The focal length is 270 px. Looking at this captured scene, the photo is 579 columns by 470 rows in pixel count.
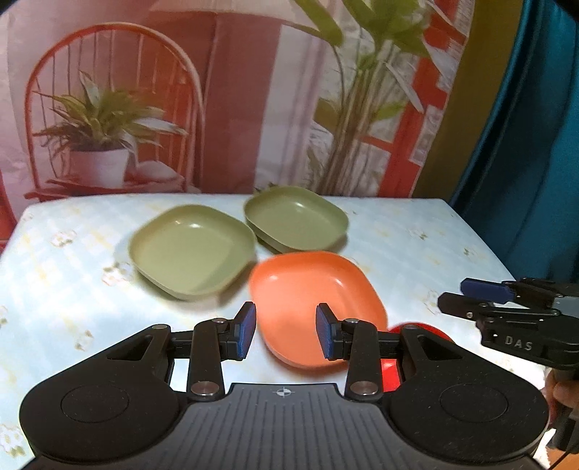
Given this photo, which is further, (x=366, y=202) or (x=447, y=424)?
(x=366, y=202)

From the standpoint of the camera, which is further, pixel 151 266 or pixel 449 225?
pixel 449 225

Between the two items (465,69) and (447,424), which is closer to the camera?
(447,424)

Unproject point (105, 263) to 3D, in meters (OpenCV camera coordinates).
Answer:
(-0.236, 0.026, 0.303)

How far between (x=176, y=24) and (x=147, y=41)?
56 mm

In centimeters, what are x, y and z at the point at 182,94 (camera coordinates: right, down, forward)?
(-17.6, -26.0, 39.5)

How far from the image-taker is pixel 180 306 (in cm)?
28.4

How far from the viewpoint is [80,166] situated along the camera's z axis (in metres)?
0.42

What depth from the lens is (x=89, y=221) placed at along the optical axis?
35.4 centimetres

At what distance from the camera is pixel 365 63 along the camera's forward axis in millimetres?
402

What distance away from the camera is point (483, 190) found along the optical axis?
0.58m

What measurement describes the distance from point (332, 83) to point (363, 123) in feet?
0.35

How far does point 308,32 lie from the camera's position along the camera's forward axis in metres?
0.35

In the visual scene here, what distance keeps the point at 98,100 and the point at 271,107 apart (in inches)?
12.87

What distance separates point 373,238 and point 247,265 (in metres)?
0.22

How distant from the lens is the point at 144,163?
0.46 meters

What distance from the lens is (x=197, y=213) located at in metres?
0.38

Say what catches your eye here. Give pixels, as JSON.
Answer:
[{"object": "orange plate", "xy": [315, 300]}, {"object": "teal curtain", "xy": [536, 145]}, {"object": "red bowl", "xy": [391, 375]}]
